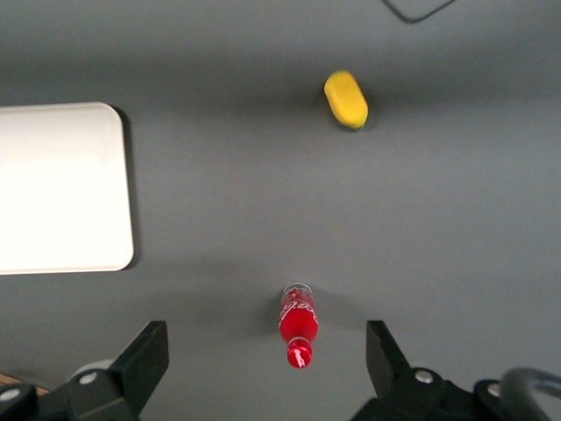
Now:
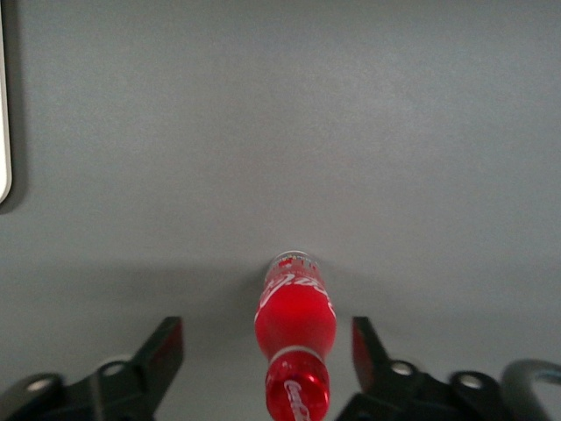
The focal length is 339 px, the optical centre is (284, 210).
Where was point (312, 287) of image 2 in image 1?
[305, 309]
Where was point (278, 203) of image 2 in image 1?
[286, 256]
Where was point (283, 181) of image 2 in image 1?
[289, 244]
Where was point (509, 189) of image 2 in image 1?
[421, 242]
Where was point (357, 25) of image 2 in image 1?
[327, 154]
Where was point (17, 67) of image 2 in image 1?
[135, 187]
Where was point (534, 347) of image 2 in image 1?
[440, 332]
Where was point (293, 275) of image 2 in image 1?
[296, 302]
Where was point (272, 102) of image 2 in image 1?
[280, 199]
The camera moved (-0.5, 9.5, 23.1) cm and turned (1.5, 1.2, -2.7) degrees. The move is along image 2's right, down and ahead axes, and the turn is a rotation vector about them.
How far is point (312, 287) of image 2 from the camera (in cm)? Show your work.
Same point in image 1: (305, 309)
Lens distortion: small
Corrected for the turn = (305, 309) rotated by (-1.5, -1.2, 2.7) degrees = (293, 319)
Disparity in y = 319 - 287 = 32 px
Pixels from centre = 319 - 210 = 109 px
Depth = (focal length × move down - pixels from centre × move ahead) / disparity = (339 × 9.5 - 109 × 23.1) / 32 = (3220.5 - 2517.9) / 32 = 702.6 / 32 = 22.0 cm
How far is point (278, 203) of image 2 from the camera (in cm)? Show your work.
Same point in image 1: (286, 256)
Lens distortion: small
Corrected for the turn = (286, 256) rotated by (-1.5, -1.2, 2.7) degrees = (277, 265)
Disparity in y = 265 - 203 = 62 px
Pixels from centre = 265 - 210 = 55 px
Depth = (focal length × move down - pixels from centre × move ahead) / disparity = (339 × 9.5 - 55 × 23.1) / 62 = (3220.5 - 1270.5) / 62 = 1950 / 62 = 31.5 cm
